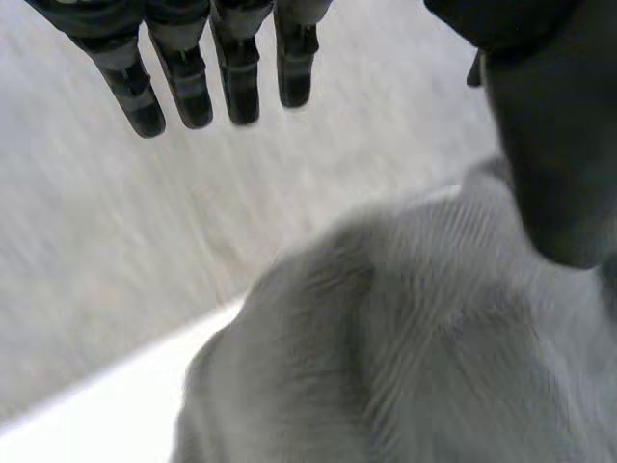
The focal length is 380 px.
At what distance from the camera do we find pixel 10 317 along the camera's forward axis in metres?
0.525

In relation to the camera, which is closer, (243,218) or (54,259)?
(54,259)

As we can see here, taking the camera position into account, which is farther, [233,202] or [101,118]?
[233,202]

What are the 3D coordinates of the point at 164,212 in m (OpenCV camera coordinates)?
(-0.242, -0.037, 0.631)

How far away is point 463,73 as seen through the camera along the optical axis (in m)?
1.021

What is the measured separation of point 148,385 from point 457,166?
35.02 inches

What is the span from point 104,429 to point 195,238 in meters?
0.317

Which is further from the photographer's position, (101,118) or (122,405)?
(101,118)

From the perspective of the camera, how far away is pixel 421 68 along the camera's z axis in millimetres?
940

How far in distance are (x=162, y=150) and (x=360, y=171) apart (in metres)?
0.419

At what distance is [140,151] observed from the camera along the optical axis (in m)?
0.609

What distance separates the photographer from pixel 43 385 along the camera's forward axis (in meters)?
0.547

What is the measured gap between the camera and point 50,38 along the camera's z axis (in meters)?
0.544

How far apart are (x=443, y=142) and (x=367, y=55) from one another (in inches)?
12.08

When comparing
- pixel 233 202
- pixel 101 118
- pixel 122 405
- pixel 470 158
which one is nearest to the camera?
pixel 122 405

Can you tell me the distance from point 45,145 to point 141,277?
0.778ft

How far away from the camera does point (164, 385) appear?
0.484 metres

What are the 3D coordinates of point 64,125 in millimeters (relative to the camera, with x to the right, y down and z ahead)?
(-362, -161, 554)

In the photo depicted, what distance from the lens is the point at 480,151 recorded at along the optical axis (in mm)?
1060

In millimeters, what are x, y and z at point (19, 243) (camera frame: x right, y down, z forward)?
(-409, 12, 529)

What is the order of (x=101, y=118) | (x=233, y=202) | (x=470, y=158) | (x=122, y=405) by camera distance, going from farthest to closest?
(x=470, y=158), (x=233, y=202), (x=101, y=118), (x=122, y=405)

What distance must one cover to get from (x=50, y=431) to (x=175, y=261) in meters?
0.282

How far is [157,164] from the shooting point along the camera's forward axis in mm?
624
